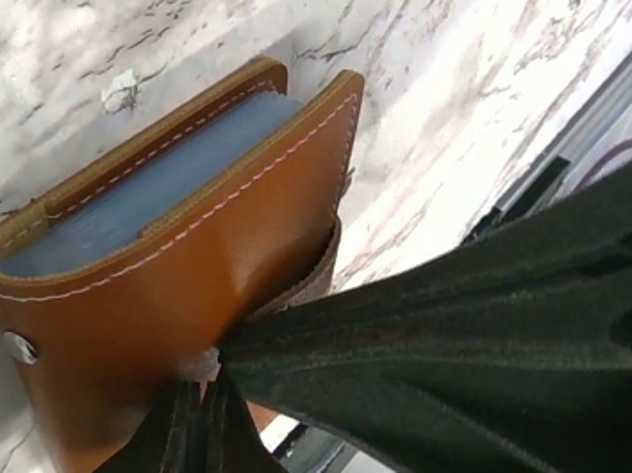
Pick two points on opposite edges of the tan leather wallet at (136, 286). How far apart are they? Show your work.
Actual span ≈ 7.5 cm
Endpoints: (17, 366), (350, 144)
Apparent span = √((350 - 17)² + (366 - 144)²) = 400 px
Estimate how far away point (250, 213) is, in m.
0.122
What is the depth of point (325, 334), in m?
0.136
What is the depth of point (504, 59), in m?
0.260
